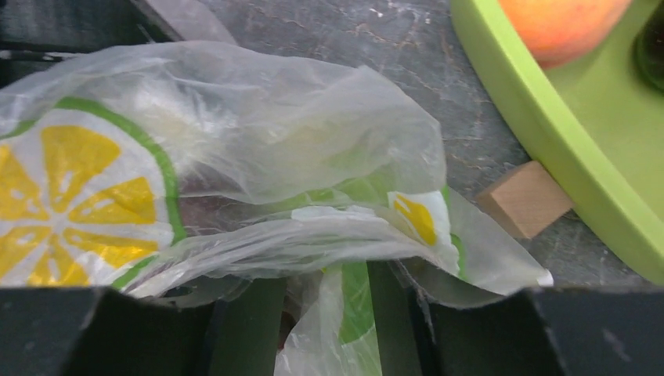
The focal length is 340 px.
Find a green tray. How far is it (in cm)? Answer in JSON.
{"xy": [582, 110], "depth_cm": 19.9}
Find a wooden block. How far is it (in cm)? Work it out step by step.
Location: (524, 200)
Edges: (504, 175), (544, 227)
Size in pixels = √((544 − 504)² + (227 − 175)²) = 66 px
Actual size ≈ 3.2 cm
Depth = focal length × actual size / size in pixels = 340 × 3.2 / 66 = 16.5 cm
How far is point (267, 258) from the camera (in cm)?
10.1
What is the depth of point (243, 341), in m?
0.069
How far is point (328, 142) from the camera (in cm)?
12.5
